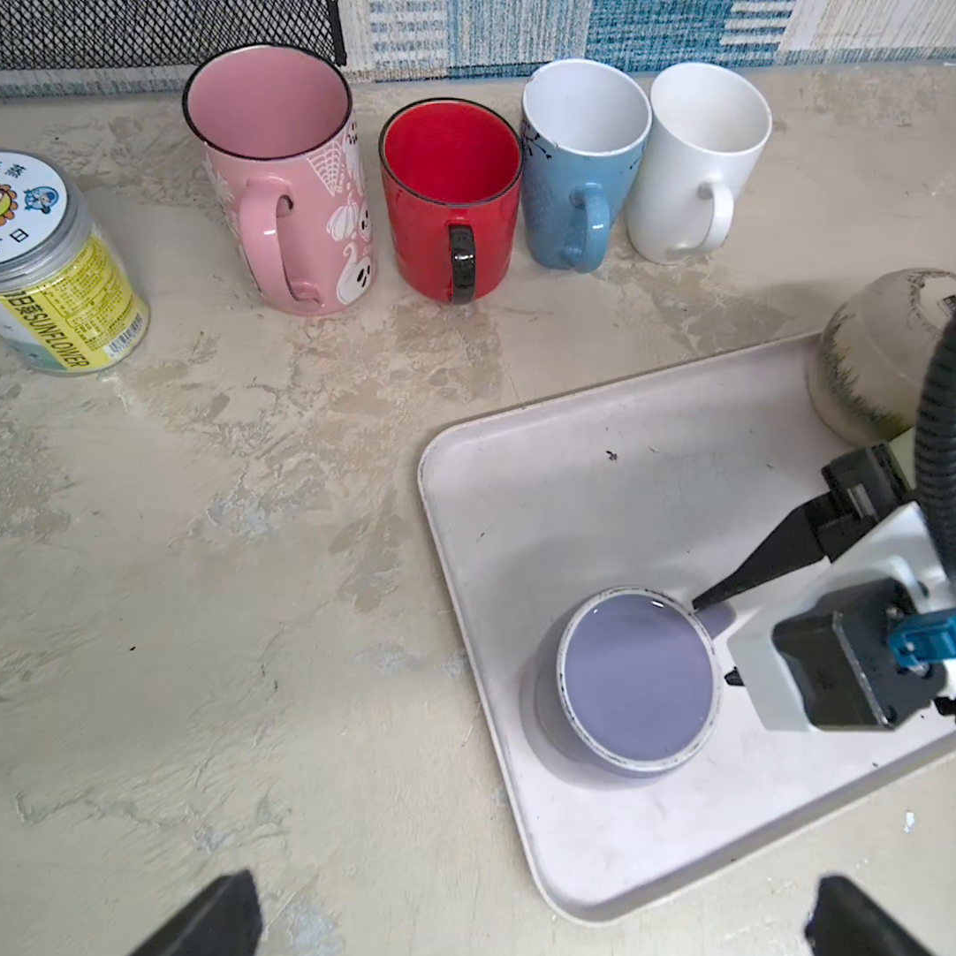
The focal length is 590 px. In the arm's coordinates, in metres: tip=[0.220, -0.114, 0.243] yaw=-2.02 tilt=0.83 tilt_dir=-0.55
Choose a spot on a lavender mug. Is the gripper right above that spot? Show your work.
Lavender mug: pixel (637, 679)
Where the gripper would land: (479, 782)
Error right in the picture ~ 0.064 m
Error up in the picture ~ 0.041 m
Picture right, in the arm's axes = (cos(yaw), sin(yaw)) = (cos(-2.02), sin(-2.02)) = (-0.434, -0.901)
Picture up, in the arm's axes = (-sin(yaw), cos(yaw)) = (0.901, -0.434)
Move = error right * picture right + error up * picture up = 0.064 * (-0.434, -0.901) + 0.041 * (0.901, -0.434) = (0.009, -0.075) m
Goal = tip + move = (0.220, -0.114) + (0.009, -0.075) = (0.229, -0.189) m
Distance to move = sqrt(0.009**2 + (-0.075)**2) = 0.076 m
Lined up (within 0.02 m)? 0.076 >= 0.02, so no
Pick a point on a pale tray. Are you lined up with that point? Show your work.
Pale tray: pixel (593, 478)
Where the gripper would land: (479, 782)
Error right in the picture ~ 0.070 m
Error up in the picture ~ 0.169 m
Picture right, in the arm's axes = (cos(yaw), sin(yaw)) = (cos(-2.02), sin(-2.02)) = (-0.434, -0.901)
Picture up, in the arm's axes = (-sin(yaw), cos(yaw)) = (0.901, -0.434)
Move = error right * picture right + error up * picture up = 0.070 * (-0.434, -0.901) + 0.169 * (0.901, -0.434) = (0.122, -0.136) m
Goal = tip + move = (0.220, -0.114) + (0.122, -0.136) = (0.342, -0.250) m
Distance to move = sqrt(0.122**2 + (-0.136)**2) = 0.183 m
Lined up (within 0.02 m)? 0.183 >= 0.02, so no
